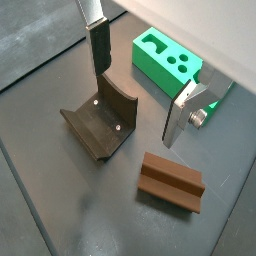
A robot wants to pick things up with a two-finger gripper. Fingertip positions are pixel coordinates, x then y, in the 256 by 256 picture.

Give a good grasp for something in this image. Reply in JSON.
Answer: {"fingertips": [[164, 212], [171, 159]]}

